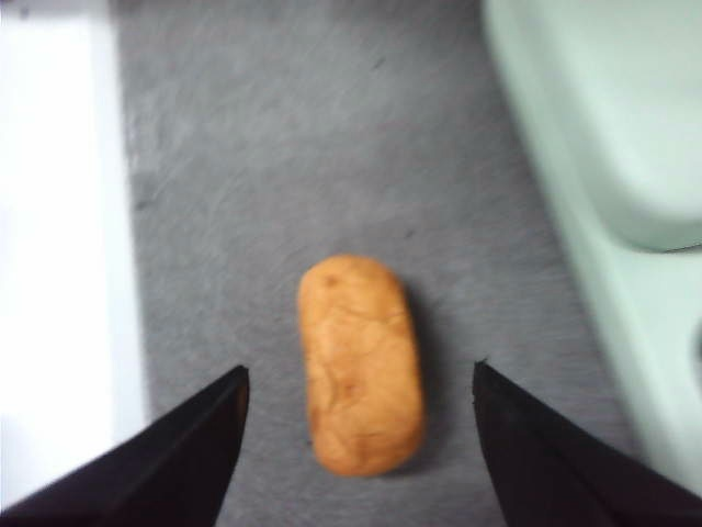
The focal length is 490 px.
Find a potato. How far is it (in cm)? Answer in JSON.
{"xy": [362, 359], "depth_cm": 19.8}
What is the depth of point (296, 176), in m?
0.272
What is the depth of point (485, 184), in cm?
26.6
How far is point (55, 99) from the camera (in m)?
0.294
